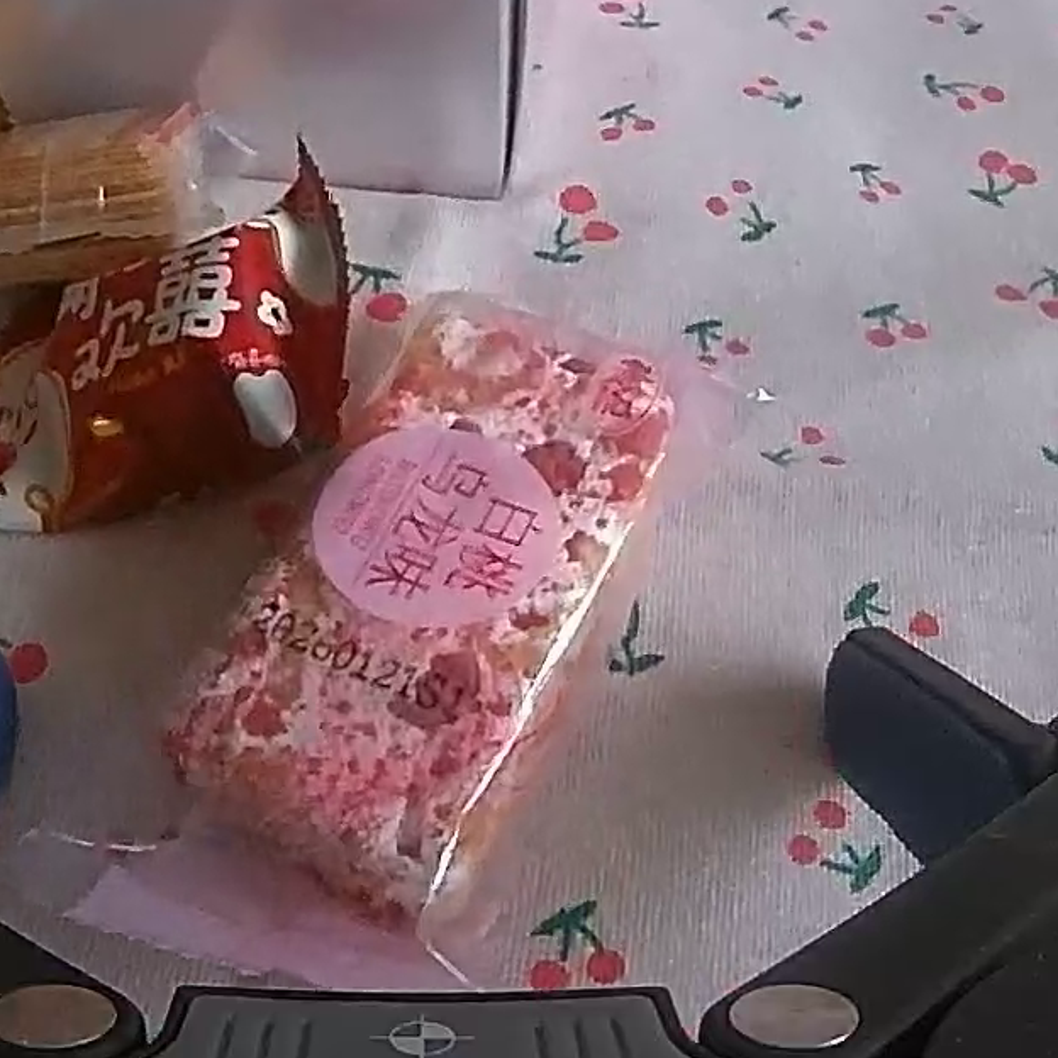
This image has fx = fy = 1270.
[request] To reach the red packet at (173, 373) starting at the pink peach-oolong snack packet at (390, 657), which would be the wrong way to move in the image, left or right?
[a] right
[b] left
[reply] a
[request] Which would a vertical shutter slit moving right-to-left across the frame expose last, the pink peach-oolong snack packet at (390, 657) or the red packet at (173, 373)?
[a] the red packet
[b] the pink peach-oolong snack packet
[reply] a
